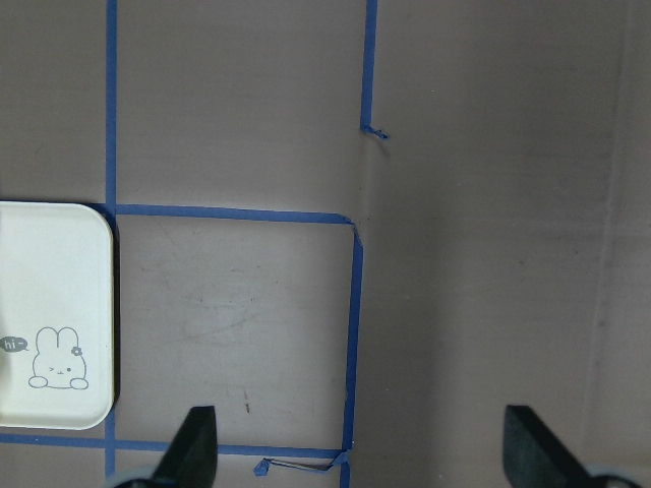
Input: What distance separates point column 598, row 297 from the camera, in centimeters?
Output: ~46.4 cm
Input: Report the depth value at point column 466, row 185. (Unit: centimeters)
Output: ~45.2 cm
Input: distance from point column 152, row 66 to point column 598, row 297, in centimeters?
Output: ~48.4 cm
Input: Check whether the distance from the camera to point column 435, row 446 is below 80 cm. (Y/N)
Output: Y
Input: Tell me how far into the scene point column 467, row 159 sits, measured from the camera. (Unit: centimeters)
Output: ~45.0 cm
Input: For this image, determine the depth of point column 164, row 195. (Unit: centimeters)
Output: ~45.3 cm
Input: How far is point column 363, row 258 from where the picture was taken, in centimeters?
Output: ~45.9 cm
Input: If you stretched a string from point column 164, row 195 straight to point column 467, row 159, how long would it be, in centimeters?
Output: ~29.2 cm
